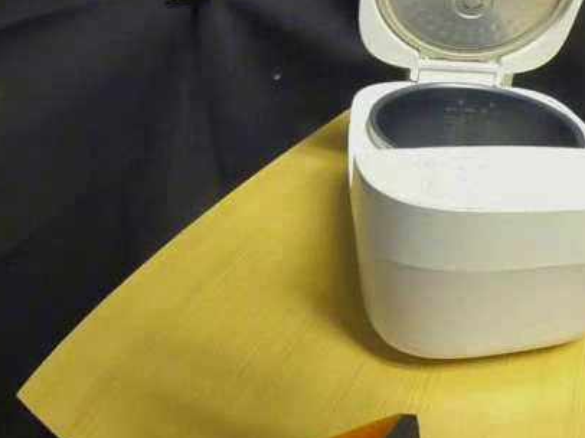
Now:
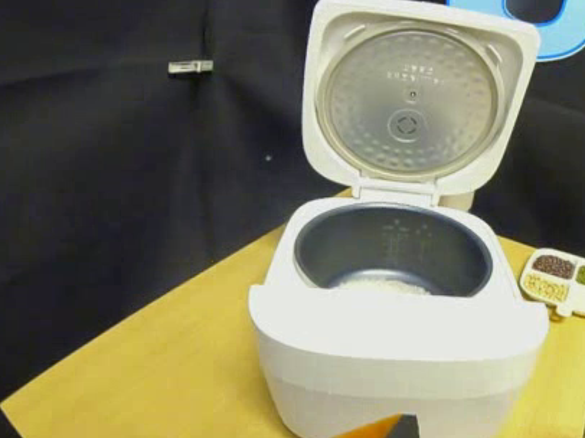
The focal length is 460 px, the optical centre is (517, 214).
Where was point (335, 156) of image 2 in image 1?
[393, 38]
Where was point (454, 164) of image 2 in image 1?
[518, 42]
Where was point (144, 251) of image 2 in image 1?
[153, 193]
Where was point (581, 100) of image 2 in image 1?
out of view
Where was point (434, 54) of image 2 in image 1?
out of view
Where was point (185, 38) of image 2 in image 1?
out of view
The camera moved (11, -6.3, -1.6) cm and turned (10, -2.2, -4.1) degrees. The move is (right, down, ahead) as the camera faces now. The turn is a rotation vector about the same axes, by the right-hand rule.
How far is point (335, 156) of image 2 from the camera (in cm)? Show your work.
In image 1: (393, 38)
Lens distortion: too large to triangulate
Depth ≈ 49.6 cm
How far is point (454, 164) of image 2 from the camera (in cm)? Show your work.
In image 1: (518, 42)
Lens distortion: too large to triangulate
Depth ≈ 53.7 cm
